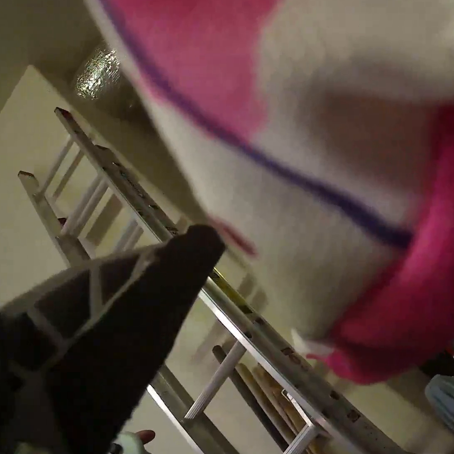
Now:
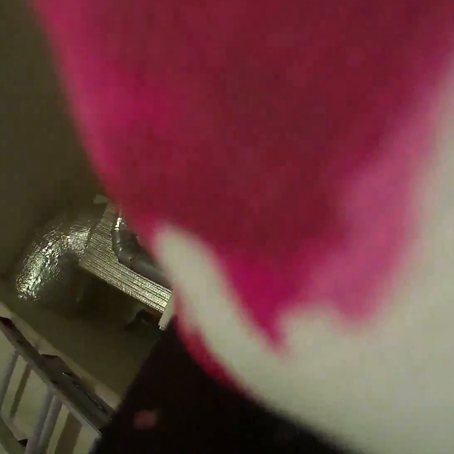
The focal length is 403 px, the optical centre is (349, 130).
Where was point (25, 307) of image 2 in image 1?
[83, 104]
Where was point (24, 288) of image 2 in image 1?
[84, 88]
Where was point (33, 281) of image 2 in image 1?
[93, 83]
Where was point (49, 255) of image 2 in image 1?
[111, 61]
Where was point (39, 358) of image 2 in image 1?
[92, 147]
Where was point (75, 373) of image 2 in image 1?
[123, 165]
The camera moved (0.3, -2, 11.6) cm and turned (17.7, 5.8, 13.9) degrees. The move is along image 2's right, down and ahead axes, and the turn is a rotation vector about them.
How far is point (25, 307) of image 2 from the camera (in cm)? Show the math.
Match in image 1: (83, 104)
Lens distortion: too large to triangulate
Depth: about 154.3 cm
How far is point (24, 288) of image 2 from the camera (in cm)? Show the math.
Match in image 1: (84, 88)
Lens distortion: too large to triangulate
Depth: about 165.6 cm
